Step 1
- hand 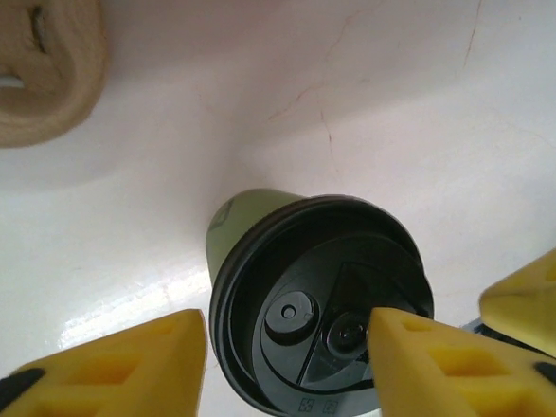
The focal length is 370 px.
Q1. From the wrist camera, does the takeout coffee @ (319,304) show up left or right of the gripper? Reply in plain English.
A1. Right for the takeout coffee @ (319,304).

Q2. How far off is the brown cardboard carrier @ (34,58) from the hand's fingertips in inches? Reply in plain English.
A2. Approximately 7.1 in.

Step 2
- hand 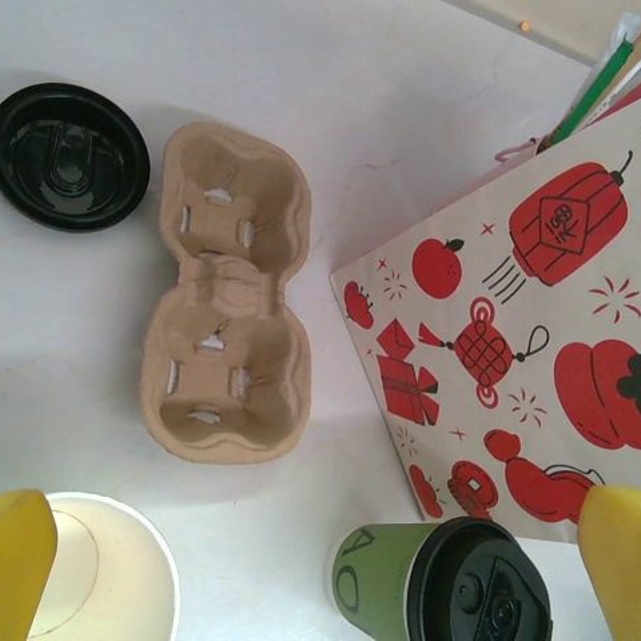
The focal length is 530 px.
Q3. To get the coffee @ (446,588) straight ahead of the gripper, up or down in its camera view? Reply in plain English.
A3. Move the hand down.

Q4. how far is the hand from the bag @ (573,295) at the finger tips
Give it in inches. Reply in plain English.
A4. My estimate: 8.4 in.

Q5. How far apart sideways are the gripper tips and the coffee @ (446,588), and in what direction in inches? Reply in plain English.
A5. I'd say 2.6 in to the right.

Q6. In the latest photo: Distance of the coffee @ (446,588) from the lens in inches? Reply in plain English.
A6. 10.2 in or so.

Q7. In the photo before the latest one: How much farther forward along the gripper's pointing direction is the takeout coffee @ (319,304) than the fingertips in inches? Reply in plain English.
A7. 1.1 in from the fingertips.

